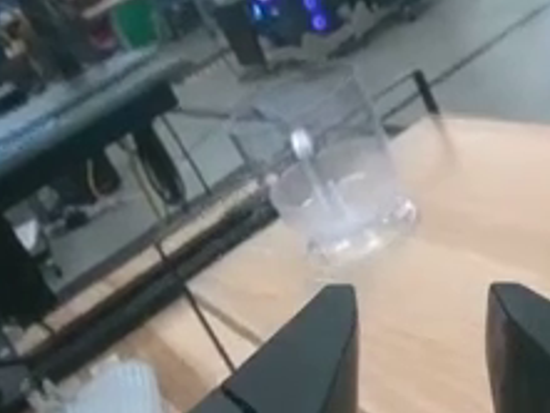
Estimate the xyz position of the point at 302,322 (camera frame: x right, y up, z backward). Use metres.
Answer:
(0.003, -0.013, -0.091)

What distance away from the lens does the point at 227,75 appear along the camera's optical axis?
5.274m

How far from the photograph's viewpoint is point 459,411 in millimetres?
274

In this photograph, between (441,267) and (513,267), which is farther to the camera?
(441,267)

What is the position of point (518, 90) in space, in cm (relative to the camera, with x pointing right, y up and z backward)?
(101.3, 47.9, -326.9)

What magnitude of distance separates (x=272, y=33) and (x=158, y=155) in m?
3.624

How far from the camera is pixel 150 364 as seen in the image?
0.688 metres

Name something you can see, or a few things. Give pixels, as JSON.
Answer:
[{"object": "glass cup", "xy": [329, 175]}]

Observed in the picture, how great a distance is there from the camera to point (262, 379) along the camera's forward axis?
0.077 meters

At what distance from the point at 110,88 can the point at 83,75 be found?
21.3 centimetres

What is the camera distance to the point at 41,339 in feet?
2.846

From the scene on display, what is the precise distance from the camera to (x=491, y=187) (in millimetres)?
403

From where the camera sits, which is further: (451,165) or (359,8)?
(359,8)

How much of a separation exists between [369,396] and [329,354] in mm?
233

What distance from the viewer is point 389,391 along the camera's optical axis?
0.993 ft

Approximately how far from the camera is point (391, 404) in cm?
29.6

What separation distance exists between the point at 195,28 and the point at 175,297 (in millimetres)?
4539

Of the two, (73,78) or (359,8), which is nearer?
(73,78)
